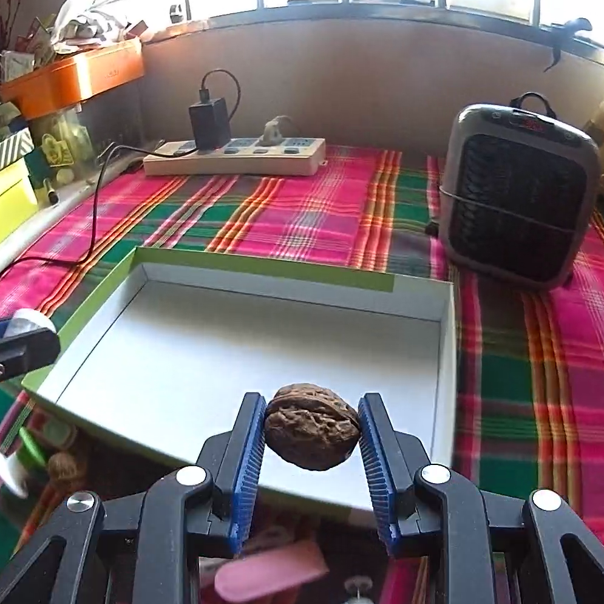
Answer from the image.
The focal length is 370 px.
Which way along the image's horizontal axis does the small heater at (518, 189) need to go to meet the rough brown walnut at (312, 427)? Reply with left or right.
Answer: left
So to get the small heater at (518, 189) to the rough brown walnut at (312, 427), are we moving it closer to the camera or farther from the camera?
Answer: closer
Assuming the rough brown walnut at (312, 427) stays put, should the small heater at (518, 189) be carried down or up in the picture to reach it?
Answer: down
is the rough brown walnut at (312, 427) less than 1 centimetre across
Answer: nope
